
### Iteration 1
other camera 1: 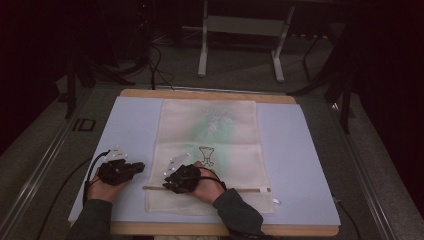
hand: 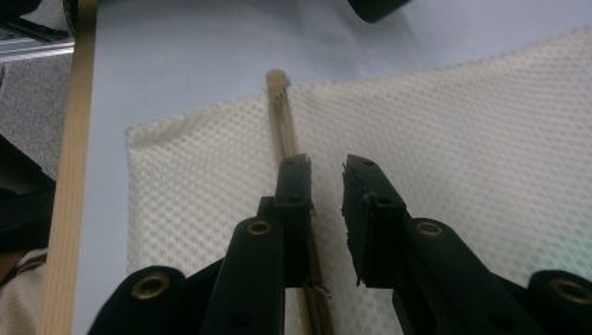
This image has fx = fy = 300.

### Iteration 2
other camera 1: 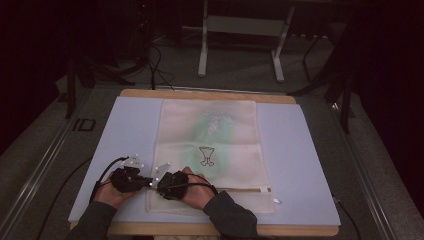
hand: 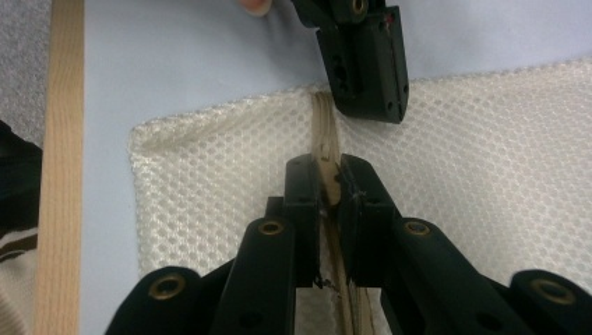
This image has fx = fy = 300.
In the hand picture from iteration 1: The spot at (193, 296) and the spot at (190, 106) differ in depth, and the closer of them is the spot at (193, 296).
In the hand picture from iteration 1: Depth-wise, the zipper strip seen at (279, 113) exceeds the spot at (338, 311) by 0.045 metres.
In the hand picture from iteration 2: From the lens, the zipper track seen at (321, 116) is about 0.111 metres away.
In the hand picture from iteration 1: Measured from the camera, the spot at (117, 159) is 0.148 metres away.
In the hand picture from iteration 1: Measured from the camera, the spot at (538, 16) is 0.180 metres away.
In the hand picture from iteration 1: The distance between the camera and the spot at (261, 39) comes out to 0.178 metres.
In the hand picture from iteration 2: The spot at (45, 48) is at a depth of 0.780 metres.
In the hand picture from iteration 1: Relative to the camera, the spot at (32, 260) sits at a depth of 0.213 metres.
